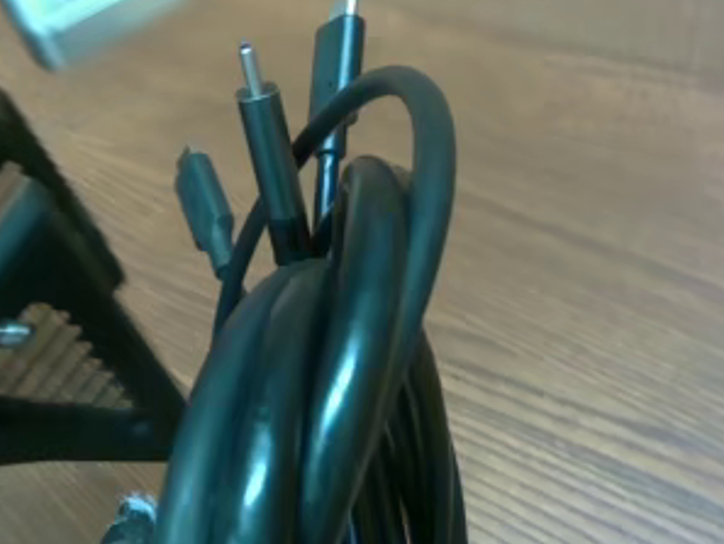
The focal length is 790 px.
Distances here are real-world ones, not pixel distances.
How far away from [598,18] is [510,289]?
0.234 metres

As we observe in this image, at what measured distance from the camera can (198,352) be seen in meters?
0.476

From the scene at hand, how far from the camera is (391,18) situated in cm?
68.3

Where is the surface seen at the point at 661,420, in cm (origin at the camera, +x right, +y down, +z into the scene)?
(14.0, 7.1, 40.8)

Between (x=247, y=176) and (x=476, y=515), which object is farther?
(x=247, y=176)

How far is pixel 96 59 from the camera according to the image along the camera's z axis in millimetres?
729

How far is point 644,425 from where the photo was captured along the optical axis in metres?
0.407

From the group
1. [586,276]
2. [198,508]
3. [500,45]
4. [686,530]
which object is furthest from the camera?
[500,45]

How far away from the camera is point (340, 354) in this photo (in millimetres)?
82

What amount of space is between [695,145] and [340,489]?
50.3cm

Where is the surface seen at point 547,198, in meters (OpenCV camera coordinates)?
(0.112, -0.046, 0.516)

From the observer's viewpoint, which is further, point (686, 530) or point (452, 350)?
point (452, 350)

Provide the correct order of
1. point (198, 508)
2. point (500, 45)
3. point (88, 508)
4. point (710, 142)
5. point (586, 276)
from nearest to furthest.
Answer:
point (198, 508), point (88, 508), point (586, 276), point (710, 142), point (500, 45)

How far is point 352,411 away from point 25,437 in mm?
111

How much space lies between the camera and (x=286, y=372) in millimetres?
79

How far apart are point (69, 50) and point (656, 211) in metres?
0.402

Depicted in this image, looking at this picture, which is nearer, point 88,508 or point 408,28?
point 88,508

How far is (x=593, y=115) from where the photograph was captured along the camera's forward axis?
21.97 inches

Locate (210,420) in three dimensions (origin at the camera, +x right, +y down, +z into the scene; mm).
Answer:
(-15, 14, 76)

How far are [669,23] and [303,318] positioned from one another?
0.543 meters

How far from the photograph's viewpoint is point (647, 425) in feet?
1.336

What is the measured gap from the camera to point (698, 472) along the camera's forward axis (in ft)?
1.278

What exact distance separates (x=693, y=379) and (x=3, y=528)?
36.9cm
